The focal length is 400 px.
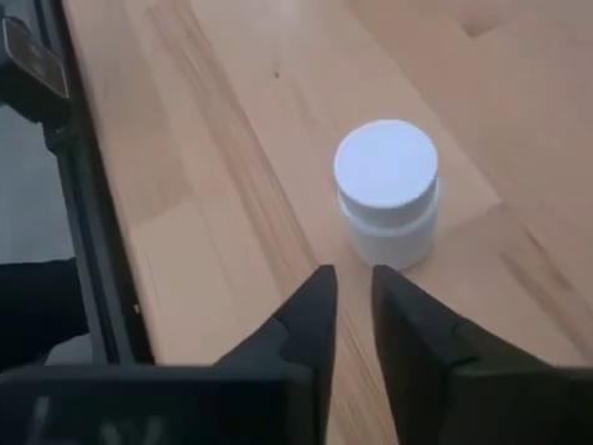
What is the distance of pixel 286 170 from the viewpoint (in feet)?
0.746

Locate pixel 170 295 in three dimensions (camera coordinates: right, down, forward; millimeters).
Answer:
(-67, 39, 216)

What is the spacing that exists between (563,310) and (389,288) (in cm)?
12.5

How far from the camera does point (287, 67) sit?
10.09 inches

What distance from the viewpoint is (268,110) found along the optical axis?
0.811ft

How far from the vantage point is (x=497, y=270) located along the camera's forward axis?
0.179 m

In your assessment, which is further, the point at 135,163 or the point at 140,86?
the point at 140,86

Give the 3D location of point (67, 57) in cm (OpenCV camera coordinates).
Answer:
(-16.9, -12.2, 30.4)

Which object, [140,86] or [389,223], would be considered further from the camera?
[140,86]

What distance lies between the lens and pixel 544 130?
0.198 meters

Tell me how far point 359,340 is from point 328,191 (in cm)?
7.9

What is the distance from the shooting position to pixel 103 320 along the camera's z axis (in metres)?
0.217

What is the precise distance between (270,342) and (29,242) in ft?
3.915

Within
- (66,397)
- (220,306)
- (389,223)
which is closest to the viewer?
(66,397)

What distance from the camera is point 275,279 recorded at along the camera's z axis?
0.671ft

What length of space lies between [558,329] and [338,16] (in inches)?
8.77

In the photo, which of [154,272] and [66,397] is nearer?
[66,397]

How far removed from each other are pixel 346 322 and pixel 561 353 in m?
0.091

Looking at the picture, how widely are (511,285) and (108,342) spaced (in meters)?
0.200

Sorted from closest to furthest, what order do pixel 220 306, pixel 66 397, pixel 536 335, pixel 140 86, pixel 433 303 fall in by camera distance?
pixel 66 397, pixel 433 303, pixel 536 335, pixel 220 306, pixel 140 86

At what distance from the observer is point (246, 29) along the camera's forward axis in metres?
0.279

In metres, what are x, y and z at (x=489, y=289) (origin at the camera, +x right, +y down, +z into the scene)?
(0.087, 0.030, 0.177)

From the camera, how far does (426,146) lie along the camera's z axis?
0.135 m
